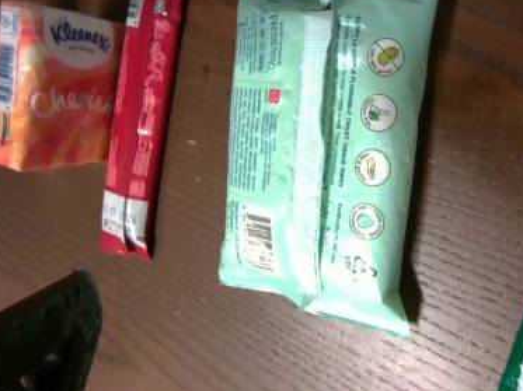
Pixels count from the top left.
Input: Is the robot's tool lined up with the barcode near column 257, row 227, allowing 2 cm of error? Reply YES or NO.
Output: NO
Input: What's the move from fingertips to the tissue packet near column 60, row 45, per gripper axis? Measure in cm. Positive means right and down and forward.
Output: -11.7, -2.7, 12.8
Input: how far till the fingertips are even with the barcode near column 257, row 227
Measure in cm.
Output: 7.7
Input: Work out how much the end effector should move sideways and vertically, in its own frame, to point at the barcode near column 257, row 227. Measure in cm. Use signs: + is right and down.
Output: -2.6, 3.3
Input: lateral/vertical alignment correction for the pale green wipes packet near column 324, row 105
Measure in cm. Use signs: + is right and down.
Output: 0.0, -1.6
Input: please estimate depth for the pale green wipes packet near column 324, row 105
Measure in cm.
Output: 16.2
